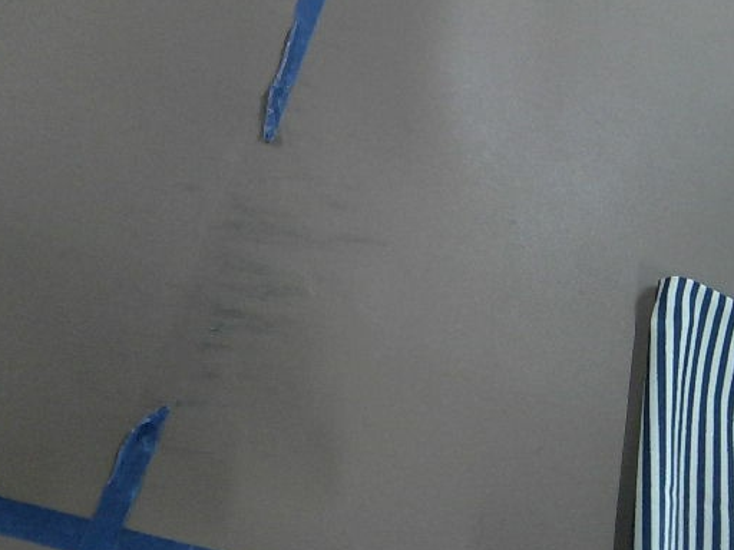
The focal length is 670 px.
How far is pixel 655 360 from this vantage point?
0.267 m

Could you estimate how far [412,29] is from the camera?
0.288 metres

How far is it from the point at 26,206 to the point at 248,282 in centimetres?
7.5

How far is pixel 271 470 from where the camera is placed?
0.714 feet

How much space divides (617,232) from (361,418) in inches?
5.49

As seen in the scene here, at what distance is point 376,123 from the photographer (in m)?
0.269

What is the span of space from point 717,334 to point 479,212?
116mm

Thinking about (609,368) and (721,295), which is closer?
(609,368)

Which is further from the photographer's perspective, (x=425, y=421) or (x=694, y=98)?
(x=694, y=98)

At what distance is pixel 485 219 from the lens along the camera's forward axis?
0.880 ft

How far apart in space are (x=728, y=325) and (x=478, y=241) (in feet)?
0.388

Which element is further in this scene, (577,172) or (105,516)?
(577,172)

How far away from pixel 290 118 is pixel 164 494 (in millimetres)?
143

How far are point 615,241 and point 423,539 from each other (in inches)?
5.84

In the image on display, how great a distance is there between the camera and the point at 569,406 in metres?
0.252

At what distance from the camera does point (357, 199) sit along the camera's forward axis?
0.256 meters

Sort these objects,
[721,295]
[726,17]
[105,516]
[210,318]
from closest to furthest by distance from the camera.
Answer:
[105,516], [210,318], [721,295], [726,17]

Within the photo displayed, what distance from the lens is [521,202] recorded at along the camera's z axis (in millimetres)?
275

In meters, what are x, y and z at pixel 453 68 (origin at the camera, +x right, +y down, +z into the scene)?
(0.037, -0.089, 0.288)

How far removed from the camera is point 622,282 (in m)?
0.276

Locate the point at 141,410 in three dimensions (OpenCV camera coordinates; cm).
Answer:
(-7.1, 4.3, 21.3)

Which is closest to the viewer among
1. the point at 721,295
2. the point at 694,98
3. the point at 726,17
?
the point at 721,295

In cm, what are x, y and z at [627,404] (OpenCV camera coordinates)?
(10.3, 5.1, 25.9)
